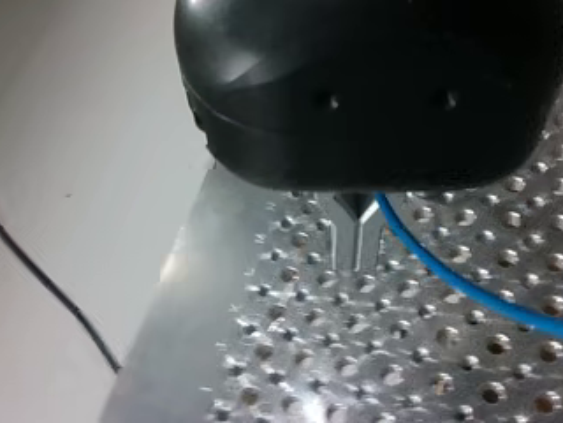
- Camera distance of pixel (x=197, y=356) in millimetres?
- 257 millimetres
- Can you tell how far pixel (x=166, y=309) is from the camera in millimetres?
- 278 millimetres
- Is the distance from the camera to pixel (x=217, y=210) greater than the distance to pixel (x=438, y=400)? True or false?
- true
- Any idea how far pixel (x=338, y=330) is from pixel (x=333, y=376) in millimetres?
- 21 millimetres
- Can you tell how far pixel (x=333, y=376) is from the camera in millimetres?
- 231 millimetres
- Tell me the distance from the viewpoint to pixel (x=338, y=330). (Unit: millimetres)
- 242 millimetres
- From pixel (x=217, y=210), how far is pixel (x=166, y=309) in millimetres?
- 61 millimetres
